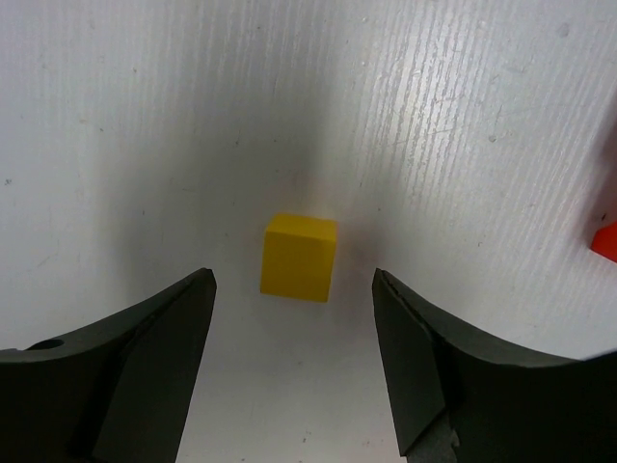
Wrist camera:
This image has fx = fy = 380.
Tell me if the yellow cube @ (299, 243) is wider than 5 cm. no
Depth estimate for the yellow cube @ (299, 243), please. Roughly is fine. 13 cm
